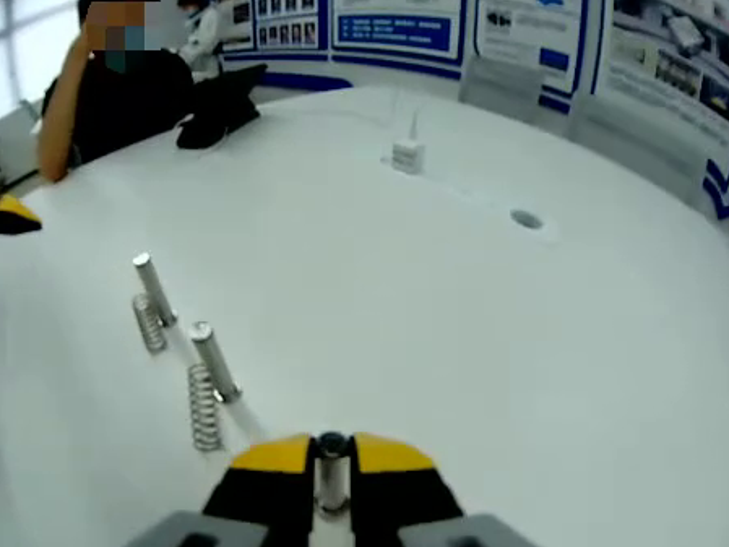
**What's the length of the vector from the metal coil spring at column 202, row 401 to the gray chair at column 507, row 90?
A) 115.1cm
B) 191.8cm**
B

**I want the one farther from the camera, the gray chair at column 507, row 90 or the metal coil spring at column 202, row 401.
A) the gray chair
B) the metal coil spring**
A

